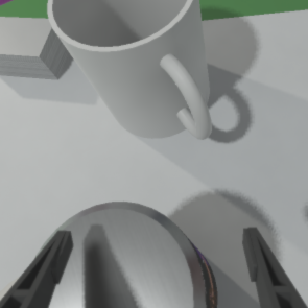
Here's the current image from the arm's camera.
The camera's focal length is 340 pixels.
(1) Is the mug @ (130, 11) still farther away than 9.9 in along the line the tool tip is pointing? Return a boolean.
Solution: False
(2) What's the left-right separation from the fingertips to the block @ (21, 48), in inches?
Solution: 5.1 in left, roughly.
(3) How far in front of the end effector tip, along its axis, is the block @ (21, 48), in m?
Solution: I'd say 0.197 m.
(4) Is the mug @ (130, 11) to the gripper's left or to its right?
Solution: The answer is left.
